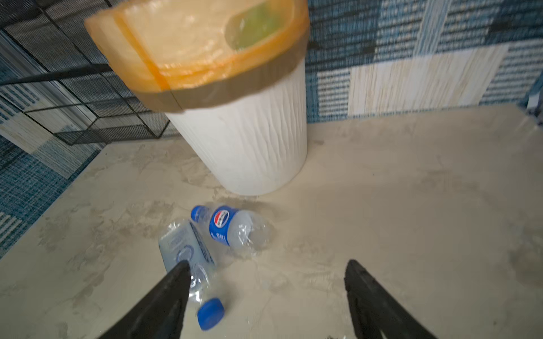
shift to point the gripper at the bin near (208,59): Left by 5.6 cm, up by 9.2 cm.
lens-to-bottle near (236,227) distance: 28.0 cm.
the bin near (208,59) forward separation from fingertips along the gripper's axis: 14.9 cm.
the bottle near (236,227) lateral offset from the gripper axis: Left by 4.4 cm.
